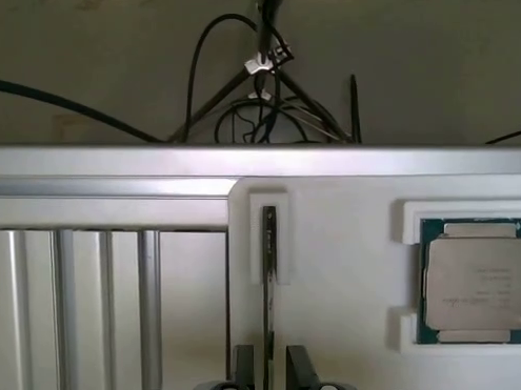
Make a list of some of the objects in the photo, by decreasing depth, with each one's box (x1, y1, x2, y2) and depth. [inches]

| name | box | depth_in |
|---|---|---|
| black cable | [181, 14, 257, 142] | 39.4 |
| black cable | [349, 75, 362, 144] | 38.5 |
| black cable | [243, 124, 258, 144] | 37.6 |
| black cable | [214, 98, 308, 144] | 37.3 |
| black cable | [259, 53, 282, 143] | 37.3 |
| black cable | [251, 74, 264, 143] | 37.2 |
| white plastic holder | [248, 189, 293, 285] | 6.1 |

